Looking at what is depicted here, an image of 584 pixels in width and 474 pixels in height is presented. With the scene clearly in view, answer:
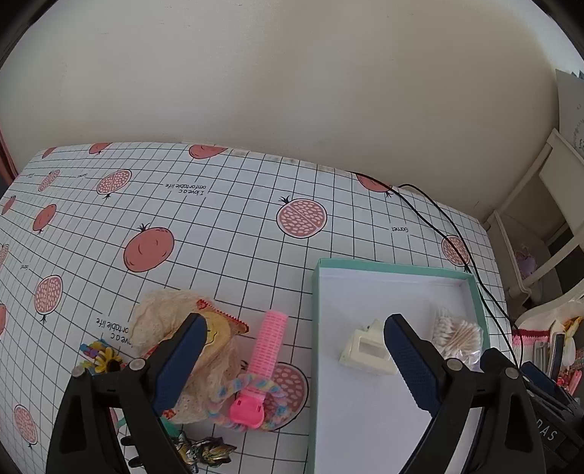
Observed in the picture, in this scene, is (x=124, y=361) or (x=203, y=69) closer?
(x=124, y=361)

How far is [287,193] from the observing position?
325mm

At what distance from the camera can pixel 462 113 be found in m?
0.29

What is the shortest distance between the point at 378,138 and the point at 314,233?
245 mm

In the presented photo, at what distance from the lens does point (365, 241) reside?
0.29m

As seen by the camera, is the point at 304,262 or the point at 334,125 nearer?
the point at 304,262

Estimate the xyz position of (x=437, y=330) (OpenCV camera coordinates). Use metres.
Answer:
(0.166, 0.103, 0.211)

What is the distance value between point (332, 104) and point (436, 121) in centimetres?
19.4

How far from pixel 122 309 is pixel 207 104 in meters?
0.38

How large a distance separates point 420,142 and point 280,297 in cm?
37.8

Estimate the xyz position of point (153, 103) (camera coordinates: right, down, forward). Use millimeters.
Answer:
(-296, -293, 373)

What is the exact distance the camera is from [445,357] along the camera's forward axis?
18.1cm

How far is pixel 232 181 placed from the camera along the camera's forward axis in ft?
1.07

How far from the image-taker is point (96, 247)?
23.1 centimetres

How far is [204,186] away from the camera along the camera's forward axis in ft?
1.03

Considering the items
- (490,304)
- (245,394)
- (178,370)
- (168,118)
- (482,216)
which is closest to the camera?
(178,370)

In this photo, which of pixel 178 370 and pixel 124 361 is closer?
pixel 178 370

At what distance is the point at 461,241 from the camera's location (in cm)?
32.6

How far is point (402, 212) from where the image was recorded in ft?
1.12

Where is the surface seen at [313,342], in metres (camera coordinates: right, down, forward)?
(0.020, 0.099, 0.203)

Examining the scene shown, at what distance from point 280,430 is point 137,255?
0.24 meters

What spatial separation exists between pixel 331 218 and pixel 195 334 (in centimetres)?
24.6

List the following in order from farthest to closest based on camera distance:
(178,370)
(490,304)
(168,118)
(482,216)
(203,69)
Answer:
(482,216), (168,118), (203,69), (490,304), (178,370)
